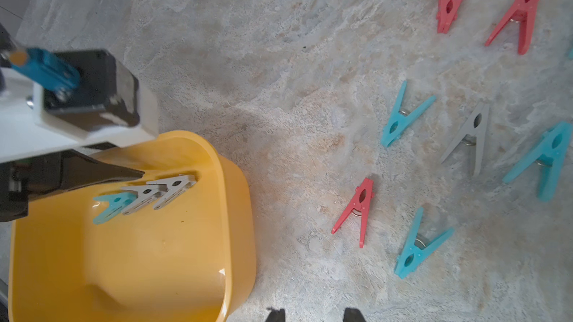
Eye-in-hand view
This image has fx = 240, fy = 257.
Is the teal clothespin seen at (548, 154) less or more of a hazard to an arm working on the right side of the view than to one on the left?
more
Cutting away the image from the bottom up, is the red peg seen at (521, 11) gone before the teal clothespin seen at (548, 154)?
no
Which half of the photo would a careless crop have to discard to lose the red peg seen at (521, 11), left or right?
right
